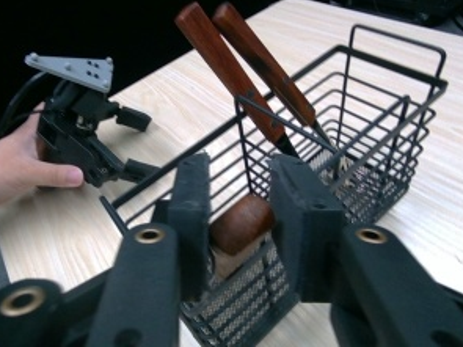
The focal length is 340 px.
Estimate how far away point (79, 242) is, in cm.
34.2
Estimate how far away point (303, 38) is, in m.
0.526
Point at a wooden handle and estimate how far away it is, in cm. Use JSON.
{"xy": [231, 25], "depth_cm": 19.5}
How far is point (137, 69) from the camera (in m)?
1.237
